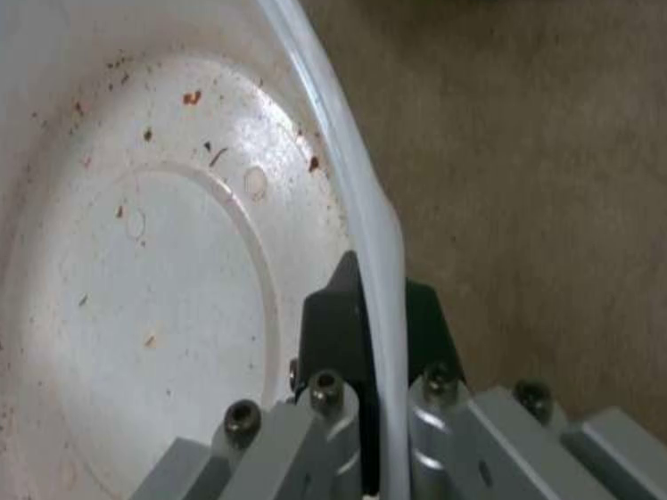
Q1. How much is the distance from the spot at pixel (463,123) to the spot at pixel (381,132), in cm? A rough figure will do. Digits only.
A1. 14

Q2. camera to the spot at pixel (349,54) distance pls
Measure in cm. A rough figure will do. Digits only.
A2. 78

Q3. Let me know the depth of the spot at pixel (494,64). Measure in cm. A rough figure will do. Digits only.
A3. 69

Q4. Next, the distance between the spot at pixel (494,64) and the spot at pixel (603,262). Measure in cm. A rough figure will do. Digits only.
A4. 28

